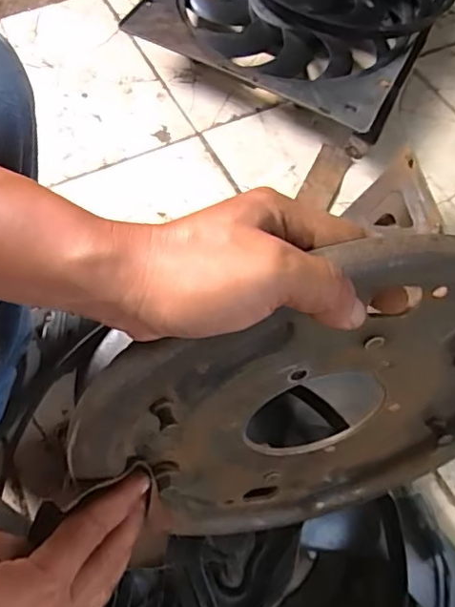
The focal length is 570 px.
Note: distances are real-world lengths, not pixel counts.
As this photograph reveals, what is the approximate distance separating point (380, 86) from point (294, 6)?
0.682 feet

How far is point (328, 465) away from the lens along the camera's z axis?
0.459 meters

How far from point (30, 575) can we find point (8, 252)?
0.176 meters

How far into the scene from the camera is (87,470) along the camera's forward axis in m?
0.341

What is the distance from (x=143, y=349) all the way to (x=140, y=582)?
0.287 metres

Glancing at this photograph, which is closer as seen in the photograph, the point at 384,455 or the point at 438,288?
the point at 438,288

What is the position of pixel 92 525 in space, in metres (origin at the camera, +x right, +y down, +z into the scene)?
(-0.078, 0.121, 0.340)

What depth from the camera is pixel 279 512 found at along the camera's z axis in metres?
0.487

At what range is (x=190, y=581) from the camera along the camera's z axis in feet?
1.596

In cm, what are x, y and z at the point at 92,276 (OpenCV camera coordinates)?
(-5.7, -1.2, 23.6)

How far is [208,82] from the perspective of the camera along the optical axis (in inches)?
34.57

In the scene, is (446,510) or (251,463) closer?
(251,463)

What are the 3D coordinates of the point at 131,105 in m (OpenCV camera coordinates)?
(-0.153, -0.314, 0.857)

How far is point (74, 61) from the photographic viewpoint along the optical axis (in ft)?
2.886

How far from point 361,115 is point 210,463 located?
56.3cm

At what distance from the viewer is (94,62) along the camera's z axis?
87.7 centimetres

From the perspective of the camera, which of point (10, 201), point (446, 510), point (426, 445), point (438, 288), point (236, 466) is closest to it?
point (10, 201)

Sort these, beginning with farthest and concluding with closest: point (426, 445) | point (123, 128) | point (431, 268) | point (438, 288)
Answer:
point (123, 128), point (426, 445), point (438, 288), point (431, 268)

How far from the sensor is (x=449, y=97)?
897 mm

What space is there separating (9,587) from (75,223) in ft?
0.623

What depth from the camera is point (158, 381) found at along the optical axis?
0.983 feet

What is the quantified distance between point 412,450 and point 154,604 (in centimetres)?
23.0

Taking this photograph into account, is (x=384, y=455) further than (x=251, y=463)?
Yes
